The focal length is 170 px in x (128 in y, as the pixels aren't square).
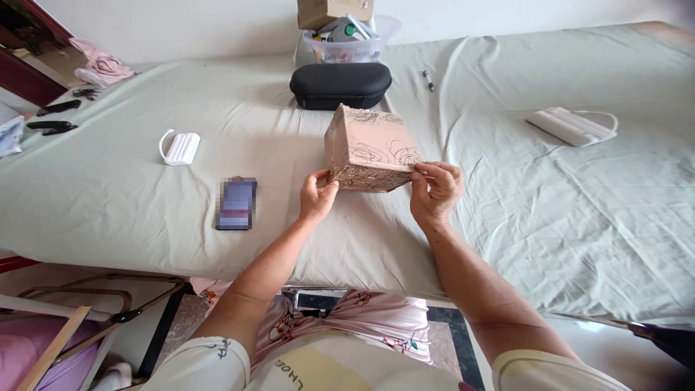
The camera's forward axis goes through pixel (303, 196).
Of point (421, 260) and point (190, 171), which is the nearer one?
point (421, 260)

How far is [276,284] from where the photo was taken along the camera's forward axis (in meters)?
0.29

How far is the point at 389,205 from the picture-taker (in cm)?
37.7

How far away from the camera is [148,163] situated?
1.719ft

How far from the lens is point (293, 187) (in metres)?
0.42

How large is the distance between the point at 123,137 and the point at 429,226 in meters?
0.96

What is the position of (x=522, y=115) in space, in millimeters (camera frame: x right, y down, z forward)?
(586, -287, 458)

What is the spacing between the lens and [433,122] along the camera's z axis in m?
0.48

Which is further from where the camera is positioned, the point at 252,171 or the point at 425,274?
the point at 252,171

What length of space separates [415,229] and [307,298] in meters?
0.67

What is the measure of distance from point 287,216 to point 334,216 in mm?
105

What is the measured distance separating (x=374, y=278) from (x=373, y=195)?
0.711 ft

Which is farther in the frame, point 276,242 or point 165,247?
point 165,247

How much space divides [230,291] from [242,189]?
0.27 meters

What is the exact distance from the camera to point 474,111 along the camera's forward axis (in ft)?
1.59

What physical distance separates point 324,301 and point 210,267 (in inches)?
23.68

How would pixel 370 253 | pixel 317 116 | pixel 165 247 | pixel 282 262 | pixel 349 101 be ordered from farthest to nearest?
1. pixel 317 116
2. pixel 349 101
3. pixel 165 247
4. pixel 370 253
5. pixel 282 262

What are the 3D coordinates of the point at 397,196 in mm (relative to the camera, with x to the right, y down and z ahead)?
(210, 0, 386)

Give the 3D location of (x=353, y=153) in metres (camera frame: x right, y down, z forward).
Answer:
(0.077, -0.088, 0.266)

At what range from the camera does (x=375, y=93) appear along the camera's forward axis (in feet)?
1.57

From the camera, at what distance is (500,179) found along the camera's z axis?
15.05 inches

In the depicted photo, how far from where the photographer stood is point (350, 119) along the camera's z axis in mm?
318

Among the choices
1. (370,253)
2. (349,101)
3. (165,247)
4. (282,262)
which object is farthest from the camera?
(349,101)
